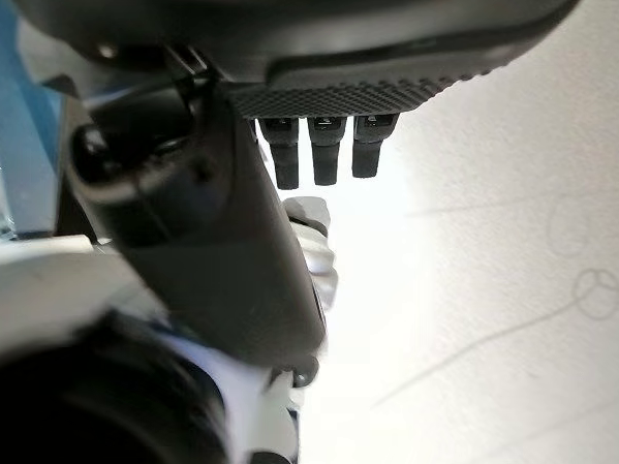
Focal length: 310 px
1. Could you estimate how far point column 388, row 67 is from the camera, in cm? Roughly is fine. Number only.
6
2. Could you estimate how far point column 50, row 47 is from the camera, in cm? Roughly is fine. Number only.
5
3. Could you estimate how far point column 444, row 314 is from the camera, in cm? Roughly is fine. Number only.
62
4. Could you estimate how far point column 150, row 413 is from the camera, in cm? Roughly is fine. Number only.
9
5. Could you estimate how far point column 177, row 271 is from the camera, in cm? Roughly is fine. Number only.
7
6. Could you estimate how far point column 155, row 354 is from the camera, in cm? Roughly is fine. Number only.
10
